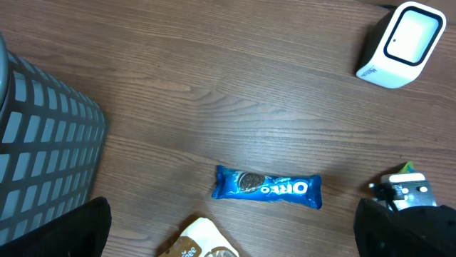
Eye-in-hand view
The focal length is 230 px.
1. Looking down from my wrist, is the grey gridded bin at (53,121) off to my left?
yes
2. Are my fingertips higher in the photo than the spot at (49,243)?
yes
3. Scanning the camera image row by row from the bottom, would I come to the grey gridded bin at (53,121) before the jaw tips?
no
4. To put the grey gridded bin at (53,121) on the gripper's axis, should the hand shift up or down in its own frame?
down
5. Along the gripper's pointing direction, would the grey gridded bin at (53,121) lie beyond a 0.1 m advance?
yes
